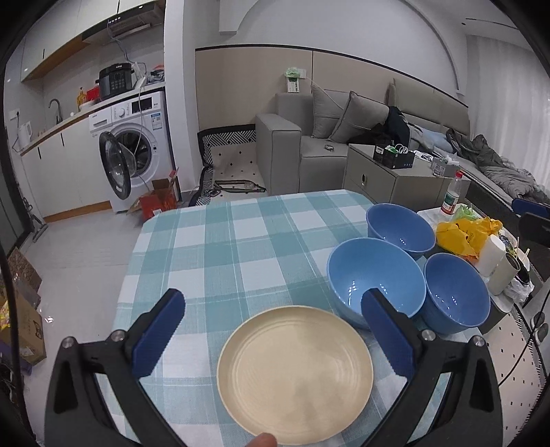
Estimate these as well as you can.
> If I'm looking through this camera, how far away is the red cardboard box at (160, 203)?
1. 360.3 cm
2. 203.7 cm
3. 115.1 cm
3
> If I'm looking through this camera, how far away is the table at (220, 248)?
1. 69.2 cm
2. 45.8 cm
2
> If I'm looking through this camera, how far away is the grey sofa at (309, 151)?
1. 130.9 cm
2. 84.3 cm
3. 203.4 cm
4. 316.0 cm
1
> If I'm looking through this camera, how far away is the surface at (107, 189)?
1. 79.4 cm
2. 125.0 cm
2
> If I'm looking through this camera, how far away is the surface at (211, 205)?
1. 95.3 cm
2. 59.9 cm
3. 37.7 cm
2
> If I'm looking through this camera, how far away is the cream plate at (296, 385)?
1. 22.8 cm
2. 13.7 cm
1
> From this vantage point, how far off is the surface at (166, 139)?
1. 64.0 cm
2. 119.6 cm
2
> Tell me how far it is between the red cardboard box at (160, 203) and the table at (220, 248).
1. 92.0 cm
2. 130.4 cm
1
